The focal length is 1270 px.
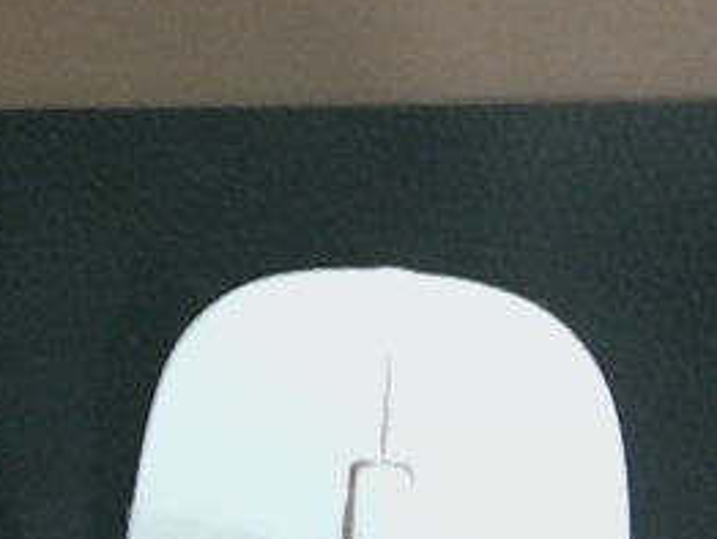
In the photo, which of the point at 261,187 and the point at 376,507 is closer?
the point at 376,507

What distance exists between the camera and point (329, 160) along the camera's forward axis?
0.156 meters

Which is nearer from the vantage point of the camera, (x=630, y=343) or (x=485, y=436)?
(x=485, y=436)

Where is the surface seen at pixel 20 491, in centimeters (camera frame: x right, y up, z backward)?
(-4.5, -2.9, -16.8)

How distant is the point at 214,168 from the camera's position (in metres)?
0.157

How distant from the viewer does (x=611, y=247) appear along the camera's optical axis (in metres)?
0.156

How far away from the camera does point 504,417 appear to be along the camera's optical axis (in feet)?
0.458

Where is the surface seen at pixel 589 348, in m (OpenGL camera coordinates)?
(0.029, -0.010, -0.159)

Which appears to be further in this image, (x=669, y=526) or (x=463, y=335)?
(x=669, y=526)

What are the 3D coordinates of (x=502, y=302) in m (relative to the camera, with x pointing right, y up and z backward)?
(0.017, -0.004, -0.149)

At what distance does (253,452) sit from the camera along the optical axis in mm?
141

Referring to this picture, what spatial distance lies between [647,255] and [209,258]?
0.054 meters

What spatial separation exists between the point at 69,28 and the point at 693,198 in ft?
0.259

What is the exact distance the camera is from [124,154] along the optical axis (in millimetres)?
157

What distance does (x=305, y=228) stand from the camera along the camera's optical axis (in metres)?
0.158

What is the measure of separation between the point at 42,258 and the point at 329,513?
2.04 inches

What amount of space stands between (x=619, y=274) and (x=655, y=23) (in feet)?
0.101

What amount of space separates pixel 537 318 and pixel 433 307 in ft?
0.045

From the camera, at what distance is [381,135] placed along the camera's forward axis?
155 mm

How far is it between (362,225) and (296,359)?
2.3 cm

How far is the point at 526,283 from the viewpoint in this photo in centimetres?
15.8
